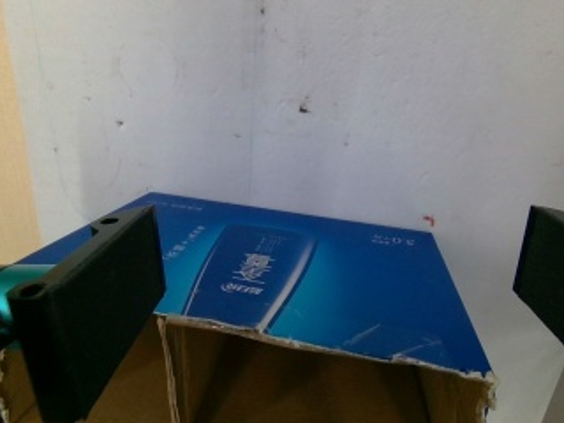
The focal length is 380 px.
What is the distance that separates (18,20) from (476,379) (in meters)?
0.400

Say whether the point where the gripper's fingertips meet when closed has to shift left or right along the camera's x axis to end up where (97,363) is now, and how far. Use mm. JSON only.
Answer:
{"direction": "left", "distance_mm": 52}

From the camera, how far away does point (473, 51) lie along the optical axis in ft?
0.864

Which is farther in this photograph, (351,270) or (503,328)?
(503,328)

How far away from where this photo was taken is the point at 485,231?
303 mm

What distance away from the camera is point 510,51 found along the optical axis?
0.849 feet

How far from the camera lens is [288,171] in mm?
316

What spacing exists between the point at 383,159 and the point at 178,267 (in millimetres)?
175

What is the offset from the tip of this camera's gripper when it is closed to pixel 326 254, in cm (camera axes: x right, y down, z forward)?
(1.4, 2.1, 14.3)

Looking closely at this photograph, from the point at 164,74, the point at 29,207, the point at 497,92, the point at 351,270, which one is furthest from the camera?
the point at 29,207

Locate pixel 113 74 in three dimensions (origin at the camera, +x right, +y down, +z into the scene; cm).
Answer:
(-13.5, -11.0, 31.5)

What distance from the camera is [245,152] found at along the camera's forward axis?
316 mm

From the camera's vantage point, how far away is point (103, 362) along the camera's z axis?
3.02 inches

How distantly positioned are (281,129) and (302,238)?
0.300 ft

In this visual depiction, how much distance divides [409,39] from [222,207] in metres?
0.192

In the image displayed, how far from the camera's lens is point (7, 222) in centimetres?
40.1

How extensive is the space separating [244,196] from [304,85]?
10.4 cm

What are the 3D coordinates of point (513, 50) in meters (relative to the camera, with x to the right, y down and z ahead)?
(0.163, -0.114, 0.258)

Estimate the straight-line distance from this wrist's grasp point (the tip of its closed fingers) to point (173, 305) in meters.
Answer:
0.107

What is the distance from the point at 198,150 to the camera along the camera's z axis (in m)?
0.323

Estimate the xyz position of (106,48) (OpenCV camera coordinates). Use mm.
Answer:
(-138, -129, 309)

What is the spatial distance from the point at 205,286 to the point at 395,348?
10.1 centimetres

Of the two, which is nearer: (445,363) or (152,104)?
(445,363)

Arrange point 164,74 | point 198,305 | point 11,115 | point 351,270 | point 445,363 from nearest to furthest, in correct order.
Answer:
point 445,363 → point 198,305 → point 351,270 → point 164,74 → point 11,115

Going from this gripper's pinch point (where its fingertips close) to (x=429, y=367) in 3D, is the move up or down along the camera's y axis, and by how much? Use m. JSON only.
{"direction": "down", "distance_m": 0.061}

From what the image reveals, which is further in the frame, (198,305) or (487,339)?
(487,339)

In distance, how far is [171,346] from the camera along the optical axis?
7.73 inches
